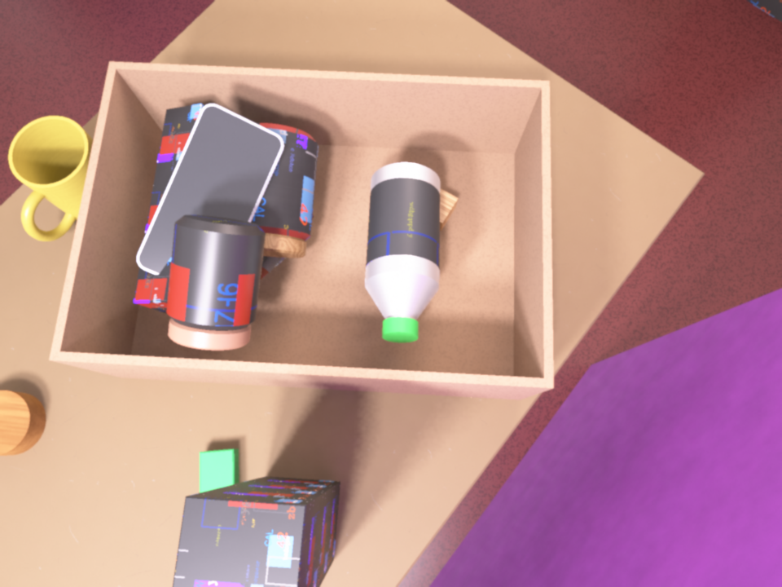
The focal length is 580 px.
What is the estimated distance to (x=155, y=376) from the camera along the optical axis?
522 millimetres

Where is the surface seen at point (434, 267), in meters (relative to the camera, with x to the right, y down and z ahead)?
(0.037, -0.022, 0.492)

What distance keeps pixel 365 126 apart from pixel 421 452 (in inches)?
12.46

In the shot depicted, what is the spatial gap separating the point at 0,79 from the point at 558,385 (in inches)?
64.75

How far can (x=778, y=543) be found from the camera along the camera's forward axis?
393 mm

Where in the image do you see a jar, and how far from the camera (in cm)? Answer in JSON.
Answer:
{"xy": [214, 281], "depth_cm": 42.2}

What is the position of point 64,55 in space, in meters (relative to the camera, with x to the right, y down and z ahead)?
(-0.881, -0.642, 1.576)

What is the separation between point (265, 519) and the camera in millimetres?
326

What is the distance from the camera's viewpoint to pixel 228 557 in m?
0.321

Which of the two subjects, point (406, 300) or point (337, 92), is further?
point (337, 92)

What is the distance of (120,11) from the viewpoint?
1.609 m

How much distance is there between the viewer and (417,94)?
0.515m

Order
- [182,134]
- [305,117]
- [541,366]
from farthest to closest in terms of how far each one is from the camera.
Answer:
[305,117] → [182,134] → [541,366]

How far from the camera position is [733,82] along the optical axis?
1539 millimetres

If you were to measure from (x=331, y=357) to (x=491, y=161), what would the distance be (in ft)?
0.856

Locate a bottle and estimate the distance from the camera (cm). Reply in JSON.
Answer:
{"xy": [403, 246], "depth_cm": 48.3}

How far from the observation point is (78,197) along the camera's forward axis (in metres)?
0.536

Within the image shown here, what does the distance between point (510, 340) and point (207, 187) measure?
0.307 m

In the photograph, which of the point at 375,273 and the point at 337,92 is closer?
the point at 375,273
